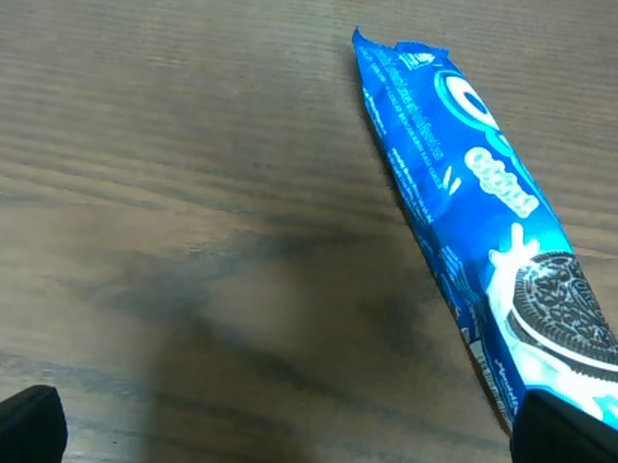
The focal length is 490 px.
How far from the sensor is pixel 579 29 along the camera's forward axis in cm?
26.5

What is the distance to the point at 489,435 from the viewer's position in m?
0.184

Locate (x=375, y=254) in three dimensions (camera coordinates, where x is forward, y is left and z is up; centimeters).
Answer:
(20.8, -2.7, -1.0)

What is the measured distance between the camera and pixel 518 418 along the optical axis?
9.5cm

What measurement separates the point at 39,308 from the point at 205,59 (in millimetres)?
138

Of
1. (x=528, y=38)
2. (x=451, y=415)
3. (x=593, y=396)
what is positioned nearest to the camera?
(x=593, y=396)

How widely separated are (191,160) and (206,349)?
0.277 feet

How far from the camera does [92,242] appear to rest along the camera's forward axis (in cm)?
19.9

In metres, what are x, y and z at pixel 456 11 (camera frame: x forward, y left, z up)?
(0.263, -0.077, 0.116)

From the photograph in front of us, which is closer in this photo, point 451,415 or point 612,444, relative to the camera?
point 612,444

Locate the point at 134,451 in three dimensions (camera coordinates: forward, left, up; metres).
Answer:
(0.171, 0.063, -0.080)

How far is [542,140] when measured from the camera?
0.236 metres

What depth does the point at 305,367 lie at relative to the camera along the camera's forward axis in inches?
7.39

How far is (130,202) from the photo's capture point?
0.680 ft

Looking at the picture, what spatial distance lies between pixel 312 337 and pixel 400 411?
43mm

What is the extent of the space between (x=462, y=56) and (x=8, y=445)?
0.816 ft

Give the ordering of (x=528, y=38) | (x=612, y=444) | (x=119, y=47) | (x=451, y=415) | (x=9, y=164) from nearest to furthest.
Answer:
(x=612, y=444) < (x=451, y=415) < (x=9, y=164) < (x=119, y=47) < (x=528, y=38)

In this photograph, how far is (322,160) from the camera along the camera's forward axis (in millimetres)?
222

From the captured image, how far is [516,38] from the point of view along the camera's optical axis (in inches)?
10.19

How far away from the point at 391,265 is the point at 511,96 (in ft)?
0.359

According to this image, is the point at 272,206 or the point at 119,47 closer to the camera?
the point at 272,206

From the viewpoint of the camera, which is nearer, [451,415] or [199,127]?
[451,415]

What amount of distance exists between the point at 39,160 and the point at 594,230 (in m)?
0.248
